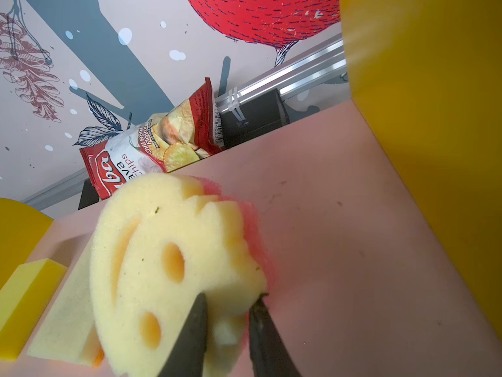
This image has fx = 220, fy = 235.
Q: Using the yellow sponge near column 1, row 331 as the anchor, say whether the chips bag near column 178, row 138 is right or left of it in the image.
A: Right.
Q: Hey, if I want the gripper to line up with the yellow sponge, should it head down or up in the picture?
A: Down.
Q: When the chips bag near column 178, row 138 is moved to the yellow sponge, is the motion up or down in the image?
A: Down.
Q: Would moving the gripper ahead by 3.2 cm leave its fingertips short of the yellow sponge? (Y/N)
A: Y.
